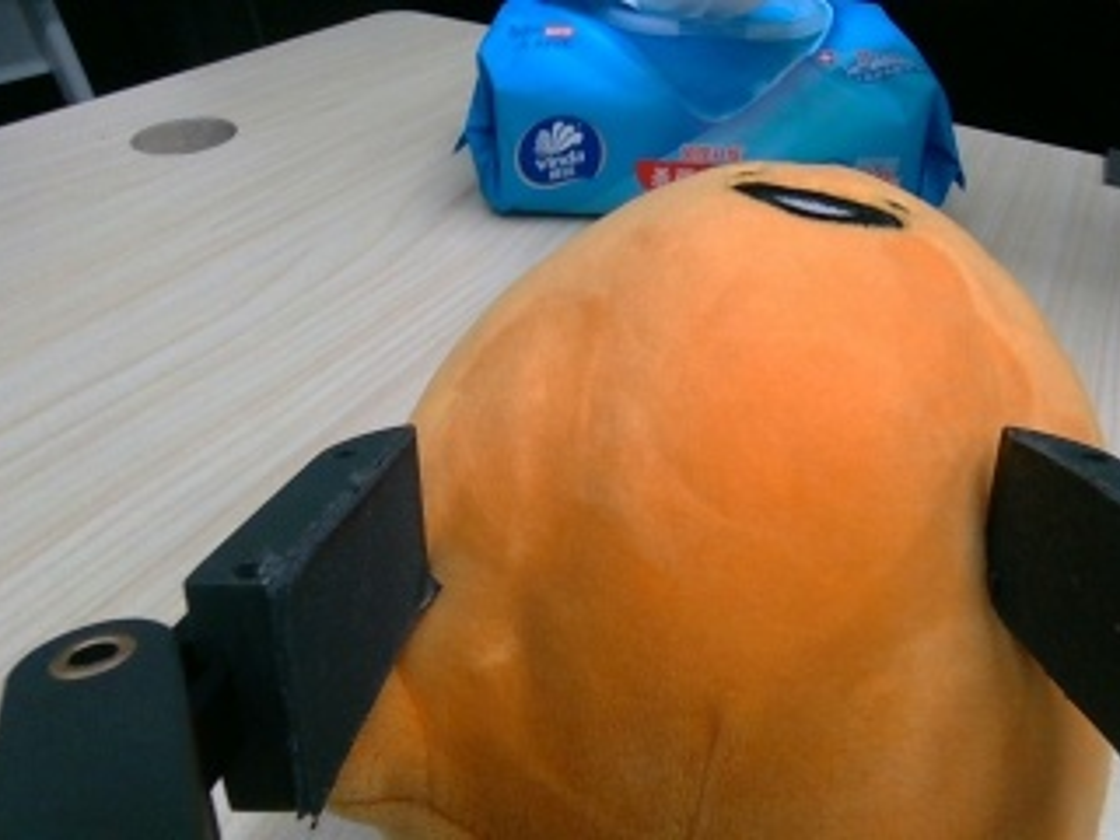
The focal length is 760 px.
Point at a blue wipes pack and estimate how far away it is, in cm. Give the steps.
Location: (638, 92)
Endpoints: (470, 106), (946, 106)
Span in pixels = 946 - 470 = 476 px
Actual span ~ 19.5 cm
Depth = focal length * actual span / span in pixels = 760 * 19.5 / 476 = 31.1 cm
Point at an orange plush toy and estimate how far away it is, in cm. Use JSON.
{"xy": [712, 659], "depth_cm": 8.5}
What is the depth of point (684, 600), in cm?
8.5
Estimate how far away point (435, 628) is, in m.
0.09
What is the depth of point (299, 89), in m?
0.44
